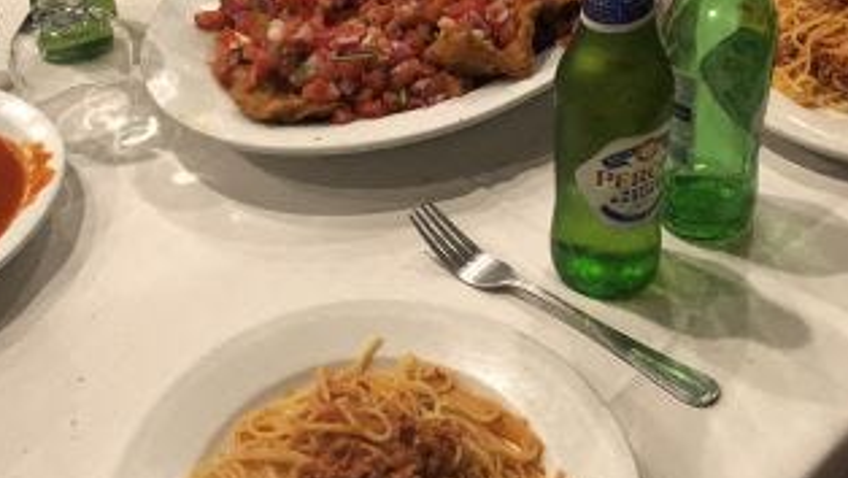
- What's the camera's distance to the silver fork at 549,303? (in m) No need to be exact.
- Depth: 1.10 metres.
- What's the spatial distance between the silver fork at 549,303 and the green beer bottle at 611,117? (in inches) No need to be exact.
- Just about 4 inches.
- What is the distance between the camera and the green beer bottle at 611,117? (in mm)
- 1057 millimetres or so.
